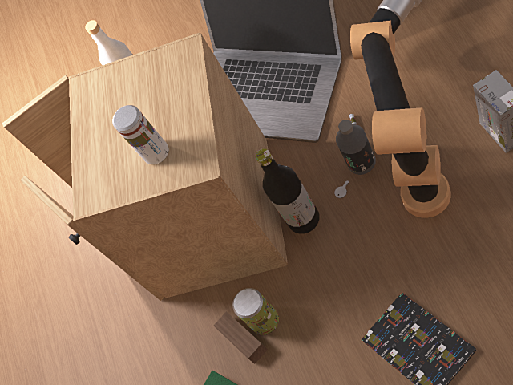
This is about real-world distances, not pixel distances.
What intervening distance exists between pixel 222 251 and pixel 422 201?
1.448 feet

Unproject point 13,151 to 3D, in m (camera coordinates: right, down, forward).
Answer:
(-0.665, -0.111, 2.299)

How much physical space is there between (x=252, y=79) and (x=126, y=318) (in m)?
0.672

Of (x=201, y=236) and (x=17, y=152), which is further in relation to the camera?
(x=17, y=152)

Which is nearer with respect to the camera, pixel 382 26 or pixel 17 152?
pixel 382 26

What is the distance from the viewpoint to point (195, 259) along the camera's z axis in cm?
178.9

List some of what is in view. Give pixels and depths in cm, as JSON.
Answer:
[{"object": "bottle", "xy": [355, 147], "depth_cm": 182.1}, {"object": "block", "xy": [240, 338], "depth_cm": 178.7}]

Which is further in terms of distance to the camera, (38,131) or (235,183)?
(38,131)

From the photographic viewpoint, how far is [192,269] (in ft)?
5.998

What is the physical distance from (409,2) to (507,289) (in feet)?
2.234

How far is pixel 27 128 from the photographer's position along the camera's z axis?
5.856ft

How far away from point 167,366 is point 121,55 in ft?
2.489

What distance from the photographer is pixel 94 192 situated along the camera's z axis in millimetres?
1595

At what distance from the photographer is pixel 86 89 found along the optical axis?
1721 millimetres

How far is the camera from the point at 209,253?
1.776 meters

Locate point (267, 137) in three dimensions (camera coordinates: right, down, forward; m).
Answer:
(0.026, -0.134, 2.045)

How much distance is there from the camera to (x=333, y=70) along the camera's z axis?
6.768ft

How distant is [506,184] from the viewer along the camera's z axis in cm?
179.8
